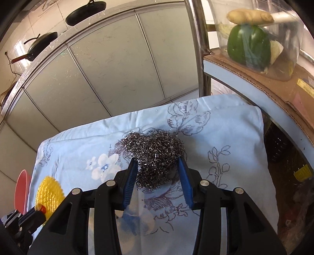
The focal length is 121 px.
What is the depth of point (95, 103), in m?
0.67
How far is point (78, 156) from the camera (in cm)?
18.2
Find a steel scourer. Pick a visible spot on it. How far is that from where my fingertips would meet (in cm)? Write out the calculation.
Where the fingertips would meet: at (158, 162), depth: about 12.9 cm
Steel scourer: at (154, 154), depth: about 11.1 cm
Ahead = object depth - fingertip depth = 11.1 - 12.9 = -1.8 cm
Right of the fingertips: about -0.3 cm
Down from the fingertips: about -1.3 cm
Straight-line distance = sqrt(ahead^2 + right^2 + down^2) = sqrt((-1.8)^2 + (-0.3)^2 + (-1.3)^2) = 2.2 cm
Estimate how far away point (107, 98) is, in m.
0.68
